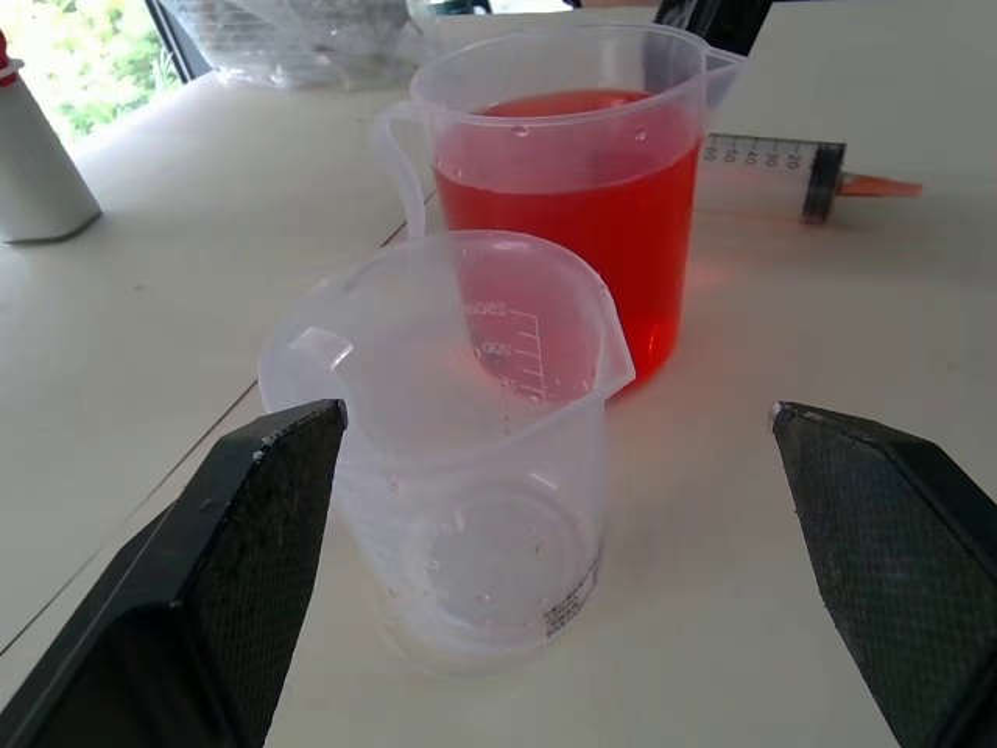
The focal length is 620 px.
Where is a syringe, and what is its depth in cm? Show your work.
Location: (753, 175)
Endpoints: (806, 221), (813, 142)
Size in the image = sqrt((813 - 806)^2 + (221 - 142)^2) = 79 px
Physical size ≈ 3.5 cm
Distance from the camera = focal length * physical size / size in the image = 620 * 3.5 / 79 = 27.5 cm
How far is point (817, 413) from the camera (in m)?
0.087
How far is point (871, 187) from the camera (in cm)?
28.2
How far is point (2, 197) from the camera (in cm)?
35.4
